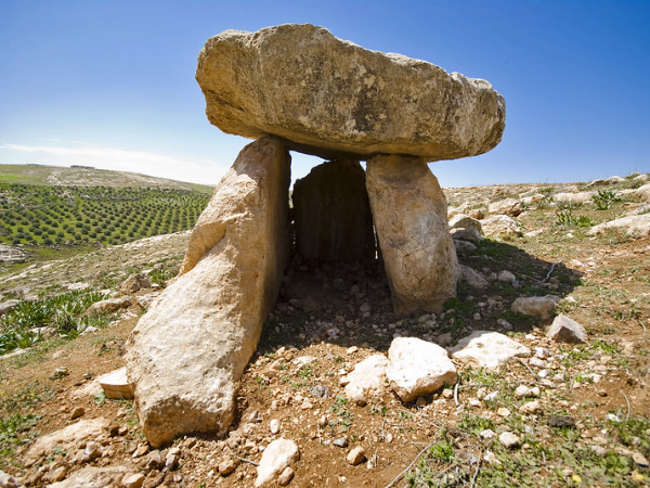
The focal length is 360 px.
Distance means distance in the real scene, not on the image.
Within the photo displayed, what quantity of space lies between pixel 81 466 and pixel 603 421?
13.7 ft

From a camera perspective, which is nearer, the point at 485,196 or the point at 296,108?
the point at 296,108

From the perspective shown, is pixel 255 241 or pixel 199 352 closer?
pixel 199 352

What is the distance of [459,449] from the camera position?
2.71 metres

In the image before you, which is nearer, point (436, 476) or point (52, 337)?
point (436, 476)

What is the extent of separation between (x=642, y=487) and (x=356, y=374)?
2.24m

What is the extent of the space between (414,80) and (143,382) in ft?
14.6

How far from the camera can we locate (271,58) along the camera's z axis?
4.22 m

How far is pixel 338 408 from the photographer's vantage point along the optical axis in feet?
11.0

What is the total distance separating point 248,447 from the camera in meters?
3.03

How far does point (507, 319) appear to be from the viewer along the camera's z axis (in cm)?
441

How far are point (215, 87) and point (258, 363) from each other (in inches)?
144

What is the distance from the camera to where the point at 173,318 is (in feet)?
12.8

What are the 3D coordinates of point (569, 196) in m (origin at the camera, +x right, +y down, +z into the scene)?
(6.90, -1.33, 10.12)

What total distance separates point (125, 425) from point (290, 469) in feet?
5.80

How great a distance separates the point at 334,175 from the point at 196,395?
4.98 metres

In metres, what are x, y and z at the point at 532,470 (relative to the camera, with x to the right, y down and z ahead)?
(1.41, 1.54, 2.44)

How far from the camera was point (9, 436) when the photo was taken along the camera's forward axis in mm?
3398

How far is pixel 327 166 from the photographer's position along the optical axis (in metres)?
7.20

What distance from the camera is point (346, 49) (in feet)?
13.8

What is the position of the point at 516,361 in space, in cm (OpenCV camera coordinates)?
(190, 117, 356)

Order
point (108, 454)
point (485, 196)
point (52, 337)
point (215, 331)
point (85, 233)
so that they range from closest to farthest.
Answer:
point (108, 454) < point (215, 331) < point (52, 337) < point (485, 196) < point (85, 233)

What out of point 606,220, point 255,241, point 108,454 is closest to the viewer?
point 108,454
